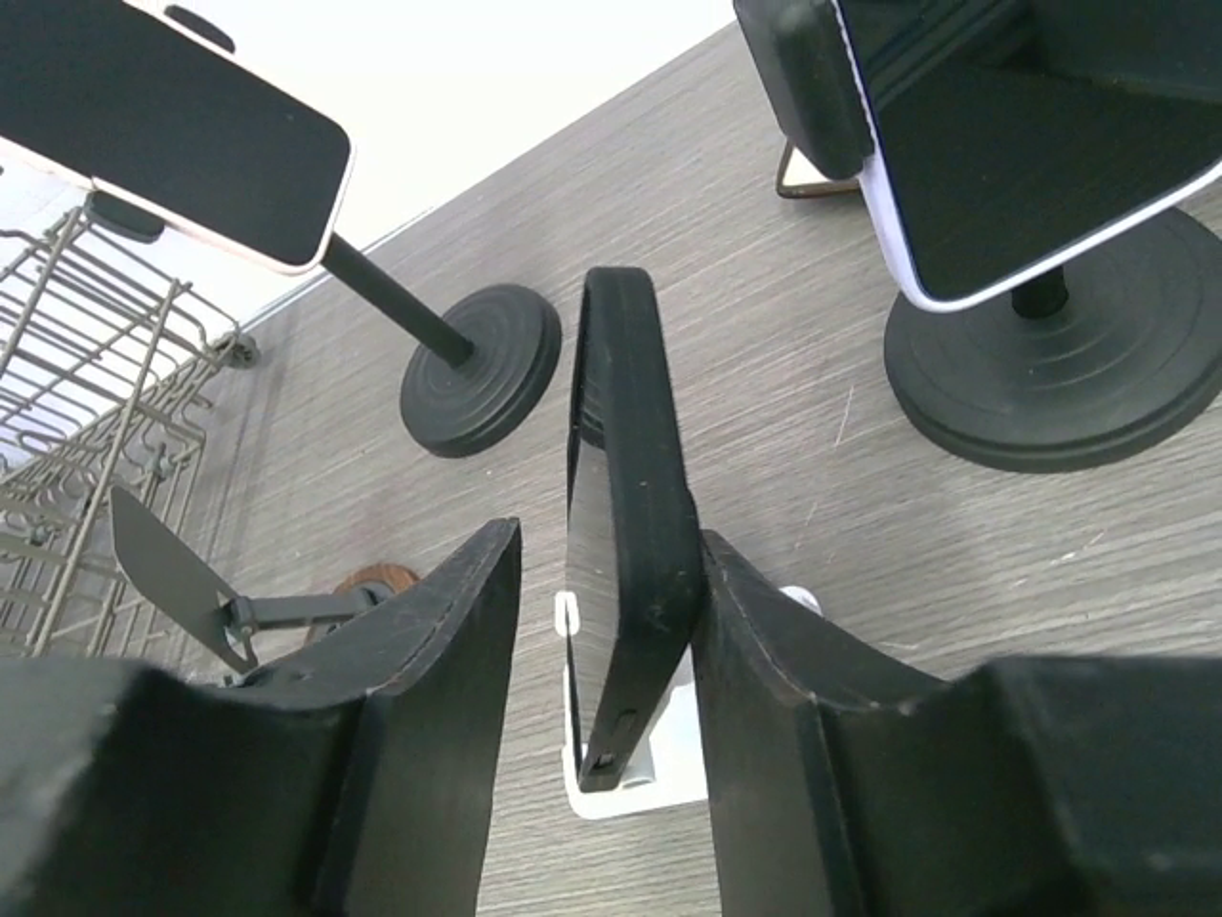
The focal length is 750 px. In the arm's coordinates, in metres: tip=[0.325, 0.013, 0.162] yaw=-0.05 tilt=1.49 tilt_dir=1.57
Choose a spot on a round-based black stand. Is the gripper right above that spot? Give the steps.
Round-based black stand: pixel (1075, 371)
Where the gripper would land: (835, 718)
Error right in the image ≈ 0.102 m
Error up in the image ≈ 0.091 m
Image right, in the arm's axes = (cos(yaw), sin(yaw)) = (cos(-0.05), sin(-0.05)) = (0.999, -0.050)
Image up, in the arm's axes = (-sin(yaw), cos(yaw)) = (0.050, 0.999)
Move = error right × image right + error up × image up = 0.102 × (0.999, -0.050) + 0.091 × (0.050, 0.999) = (0.106, 0.086) m
Goal = tip + move = (0.325, 0.013) + (0.106, 0.086) = (0.431, 0.099) m
Distance to move = √(0.106² + 0.086²) = 0.136 m
Lined up (within 0.02 m)? 0.136 ≥ 0.02, so no
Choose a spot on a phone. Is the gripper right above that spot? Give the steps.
Phone: pixel (134, 109)
Where the gripper would land: (835, 718)
Error right in the image ≈ -0.162 m
Error up in the image ≈ 0.193 m
Image right, in the arm's axes = (cos(yaw), sin(yaw)) = (cos(-0.05), sin(-0.05)) = (0.999, -0.050)
Image up, in the arm's axes = (-sin(yaw), cos(yaw)) = (0.050, 0.999)
Move = error right × image right + error up × image up = -0.162 × (0.999, -0.050) + 0.193 × (0.050, 0.999) = (-0.152, 0.201) m
Goal = tip + move = (0.325, 0.013) + (-0.152, 0.201) = (0.173, 0.214) m
Distance to move = √((-0.152)² + 0.201²) = 0.252 m
Lined up (within 0.02 m)? 0.252 ≥ 0.02, so no
